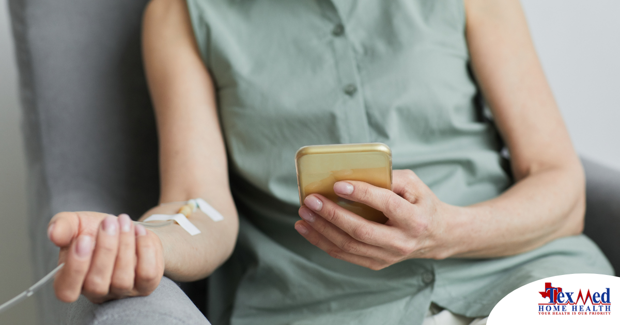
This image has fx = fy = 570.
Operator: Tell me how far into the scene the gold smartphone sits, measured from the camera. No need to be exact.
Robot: 410 millimeters
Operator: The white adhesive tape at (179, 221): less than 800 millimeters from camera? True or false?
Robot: true
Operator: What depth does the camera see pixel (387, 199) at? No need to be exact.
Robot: 413 millimeters
